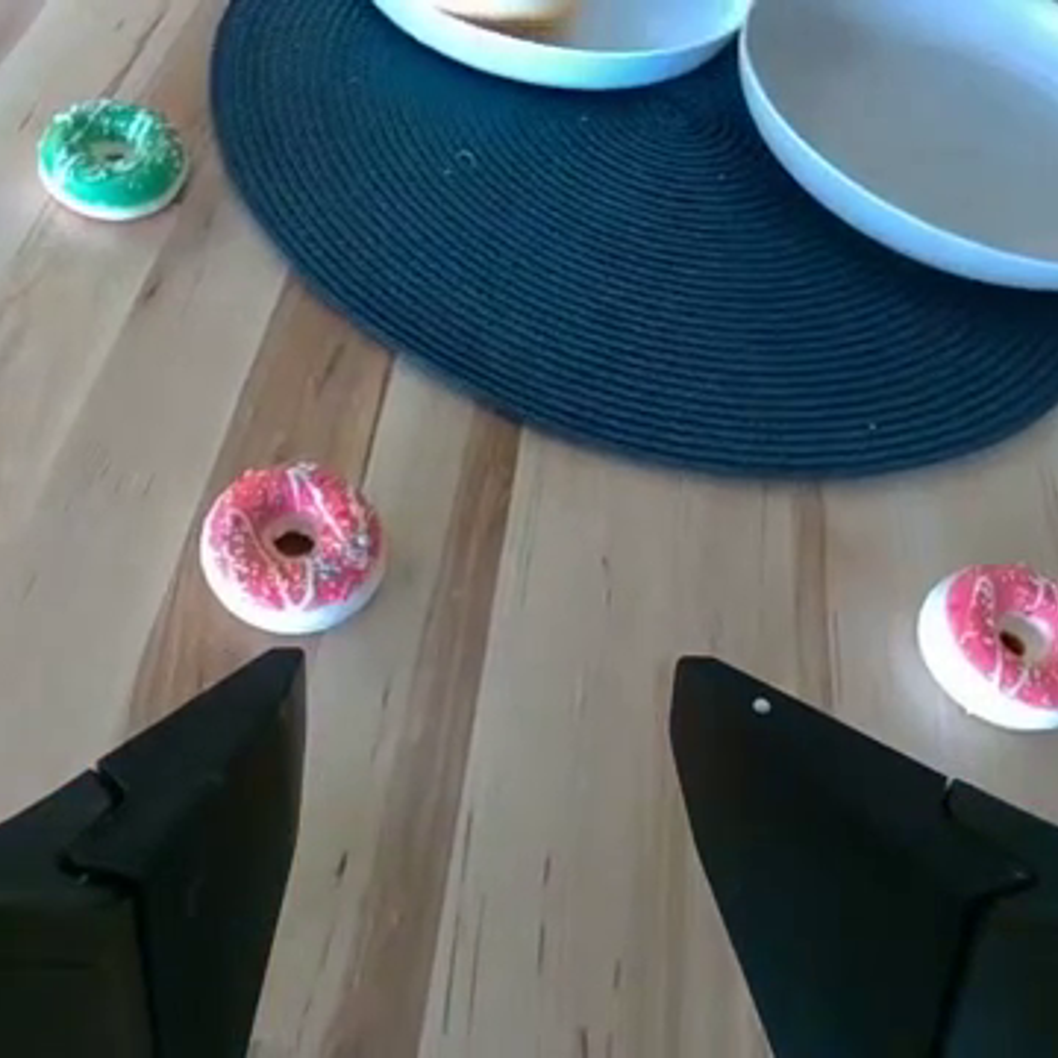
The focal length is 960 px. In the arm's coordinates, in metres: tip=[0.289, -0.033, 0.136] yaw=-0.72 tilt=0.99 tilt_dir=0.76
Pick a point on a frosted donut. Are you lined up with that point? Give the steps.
Frosted donut: pixel (1009, 627)
Where the gripper would land, going straight down: (390, 971)
Offset right in the picture ≈ 0.172 m
Offset up in the picture ≈ 0.089 m
Picture right, in the arm's axes = (cos(yaw), sin(yaw)) = (cos(-0.72), sin(-0.72)) = (0.752, -0.659)
Picture up, in the arm's axes = (-sin(yaw), cos(yaw)) = (0.659, 0.752)
Move = offset right × picture right + offset up × picture up = 0.172 × (0.752, -0.659) + 0.089 × (0.659, 0.752) = (0.188, -0.046) m
Goal = tip + move = (0.289, -0.033) + (0.188, -0.046) = (0.477, -0.079) m
Distance to move = √(0.188² + (-0.046)²) = 0.194 m
Lined up (within 0.02 m)? 0.194 ≥ 0.02, so no
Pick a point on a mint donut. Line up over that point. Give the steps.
Mint donut: pixel (113, 163)
Where the gripper would land, going straight down: (390, 971)
Offset right in the picture ≈ -0.104 m
Offset up in the picture ≈ 0.246 m
Picture right, in the arm's axes = (cos(yaw), sin(yaw)) = (cos(-0.72), sin(-0.72)) = (0.752, -0.659)
Picture up, in the arm's axes = (-sin(yaw), cos(yaw)) = (0.659, 0.752)
Move = offset right × picture right + offset up × picture up = -0.104 × (0.752, -0.659) + 0.246 × (0.659, 0.752) = (0.084, 0.254) m
Goal = tip + move = (0.289, -0.033) + (0.084, 0.254) = (0.373, 0.221) m
Distance to move = √(0.084² + 0.254²) = 0.268 m
Lined up already (within 0.02 m)? 0.268 ≥ 0.02, so no
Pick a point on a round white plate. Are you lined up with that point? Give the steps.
Round white plate: pixel (977, 121)
Where the gripper would land, going straight down: (390, 971)
Offset right in the picture ≈ 0.249 m
Offset up in the picture ≈ 0.346 m
Picture right, in the arm's axes = (cos(yaw), sin(yaw)) = (cos(-0.72), sin(-0.72)) = (0.752, -0.659)
Picture up, in the arm's axes = (-sin(yaw), cos(yaw)) = (0.659, 0.752)
Move = offset right × picture right + offset up × picture up = 0.249 × (0.752, -0.659) + 0.346 × (0.659, 0.752) = (0.415, 0.096) m
Goal = tip + move = (0.289, -0.033) + (0.415, 0.096) = (0.704, 0.063) m
Distance to move = √(0.415² + 0.096²) = 0.426 m
Lined up (within 0.02 m)? 0.426 ≥ 0.02, so no
